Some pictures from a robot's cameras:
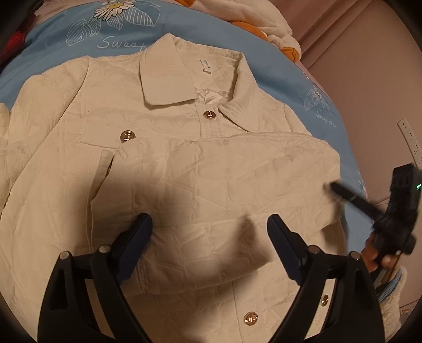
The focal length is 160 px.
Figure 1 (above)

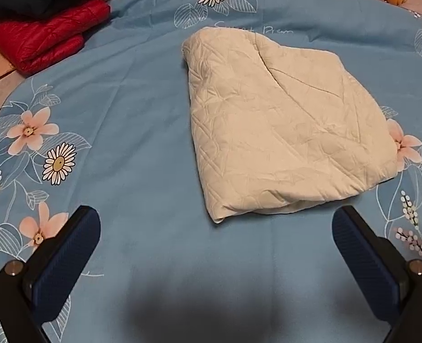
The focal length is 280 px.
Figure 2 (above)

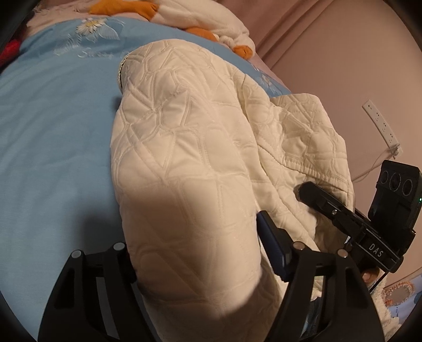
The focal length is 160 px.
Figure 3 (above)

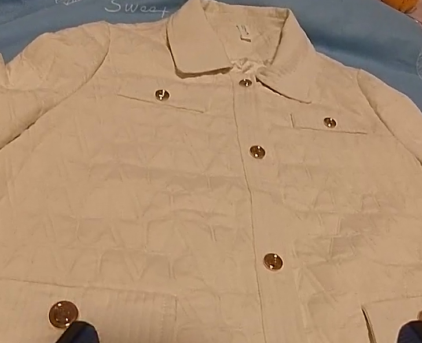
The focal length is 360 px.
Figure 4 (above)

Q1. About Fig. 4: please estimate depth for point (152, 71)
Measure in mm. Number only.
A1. 368

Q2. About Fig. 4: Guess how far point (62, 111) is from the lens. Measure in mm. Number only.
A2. 297

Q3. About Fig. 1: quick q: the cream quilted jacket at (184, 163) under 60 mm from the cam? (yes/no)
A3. No

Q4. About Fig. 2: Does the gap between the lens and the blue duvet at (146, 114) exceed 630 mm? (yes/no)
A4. No

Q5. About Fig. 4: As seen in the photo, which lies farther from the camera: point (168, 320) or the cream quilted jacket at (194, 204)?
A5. cream quilted jacket at (194, 204)

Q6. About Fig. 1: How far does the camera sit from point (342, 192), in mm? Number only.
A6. 187

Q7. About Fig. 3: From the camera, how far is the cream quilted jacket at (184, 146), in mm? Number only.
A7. 79

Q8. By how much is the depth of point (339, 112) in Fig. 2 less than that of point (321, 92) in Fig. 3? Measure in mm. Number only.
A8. 593

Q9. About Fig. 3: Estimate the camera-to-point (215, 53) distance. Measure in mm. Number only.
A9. 362

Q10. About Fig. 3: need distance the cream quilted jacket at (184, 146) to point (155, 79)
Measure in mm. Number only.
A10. 57

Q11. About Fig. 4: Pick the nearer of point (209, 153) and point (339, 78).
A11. point (209, 153)

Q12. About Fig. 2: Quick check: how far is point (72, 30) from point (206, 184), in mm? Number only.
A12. 465

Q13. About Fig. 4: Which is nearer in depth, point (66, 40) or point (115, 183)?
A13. point (115, 183)

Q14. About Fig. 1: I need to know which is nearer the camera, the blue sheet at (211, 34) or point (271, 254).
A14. point (271, 254)

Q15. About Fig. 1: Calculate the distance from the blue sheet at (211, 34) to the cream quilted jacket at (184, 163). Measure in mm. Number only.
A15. 248

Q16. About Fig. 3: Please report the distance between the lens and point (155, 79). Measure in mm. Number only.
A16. 92

